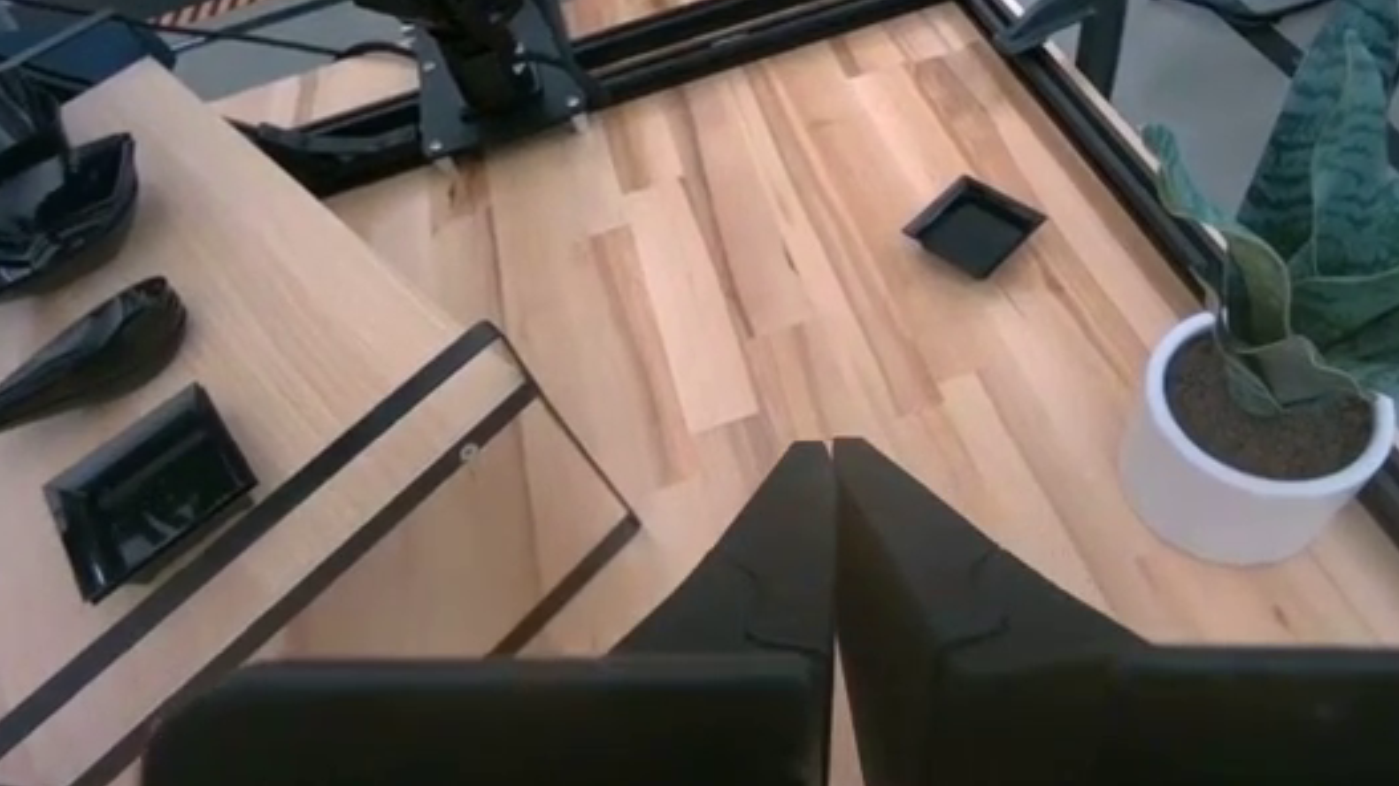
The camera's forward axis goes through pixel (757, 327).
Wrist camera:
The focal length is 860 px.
> Identify the potted plant and give its position relative to the camera as x, y, z in m, using the axes x right, y down, z forward.
0.220, -0.030, 0.303
